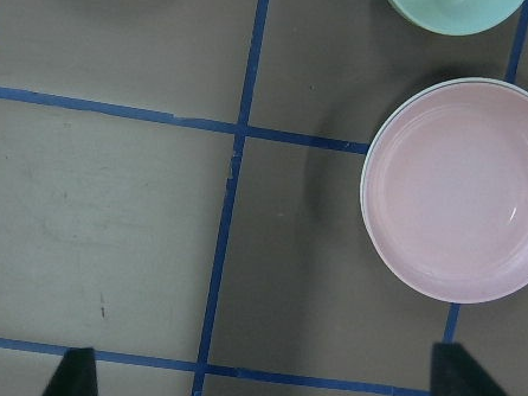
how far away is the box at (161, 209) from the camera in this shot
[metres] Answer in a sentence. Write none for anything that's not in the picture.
none

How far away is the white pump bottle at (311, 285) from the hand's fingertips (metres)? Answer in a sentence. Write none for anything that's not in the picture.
none

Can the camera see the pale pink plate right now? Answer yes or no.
yes

